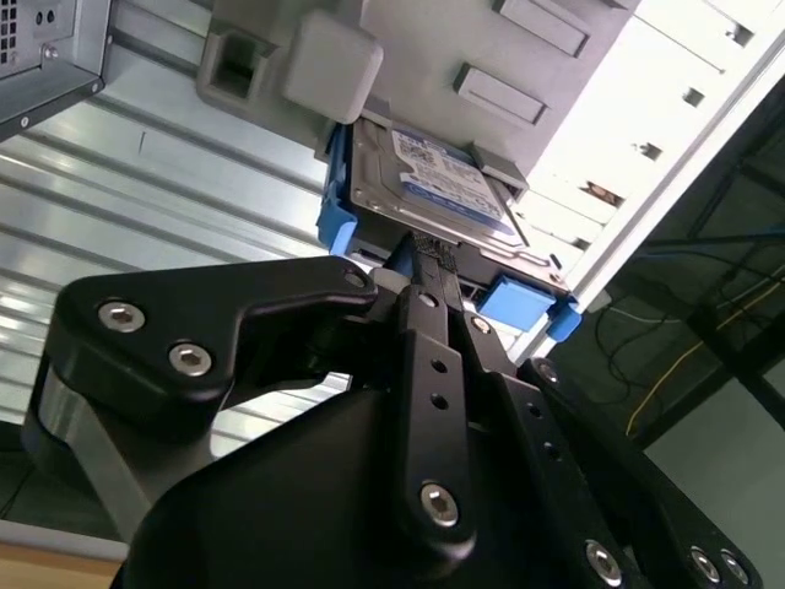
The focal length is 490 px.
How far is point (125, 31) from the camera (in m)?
0.277
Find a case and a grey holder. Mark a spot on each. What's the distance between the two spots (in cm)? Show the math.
Case: pixel (37, 49), depth ≈ 23.9 cm
Grey holder: pixel (344, 63), depth ≈ 15.9 cm
Difference across the image ≈ 16.6 cm
Depth difference = 23.9 − 15.9 = 8.0 cm
Straight-line distance = √(difference across the image² + depth difference²) = √(16.6² + 8.0²) = 18.4 cm
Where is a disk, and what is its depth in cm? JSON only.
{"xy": [448, 185], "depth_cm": 24.0}
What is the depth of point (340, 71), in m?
0.160
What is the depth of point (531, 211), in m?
0.359
